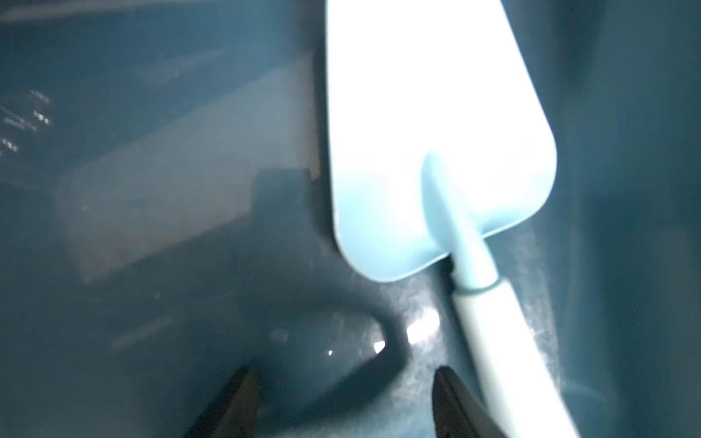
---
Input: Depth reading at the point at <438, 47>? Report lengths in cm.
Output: 9.4
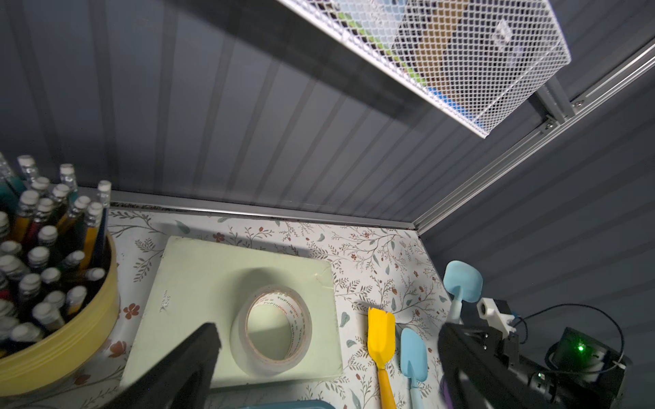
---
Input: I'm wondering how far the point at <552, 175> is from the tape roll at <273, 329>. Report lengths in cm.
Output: 70.3
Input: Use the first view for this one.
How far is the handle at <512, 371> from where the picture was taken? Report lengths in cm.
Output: 9.9
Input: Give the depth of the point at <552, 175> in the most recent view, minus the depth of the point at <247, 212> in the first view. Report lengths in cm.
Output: 45.9
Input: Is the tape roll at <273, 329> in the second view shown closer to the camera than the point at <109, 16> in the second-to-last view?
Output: No
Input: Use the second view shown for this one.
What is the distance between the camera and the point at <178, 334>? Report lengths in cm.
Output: 27.0
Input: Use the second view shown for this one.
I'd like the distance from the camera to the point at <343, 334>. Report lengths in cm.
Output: 42.6
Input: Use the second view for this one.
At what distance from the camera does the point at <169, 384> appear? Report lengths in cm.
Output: 6.7
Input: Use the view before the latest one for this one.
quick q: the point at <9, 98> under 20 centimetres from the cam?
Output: Yes
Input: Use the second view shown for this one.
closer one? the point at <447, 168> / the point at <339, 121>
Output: point at <339, 121>
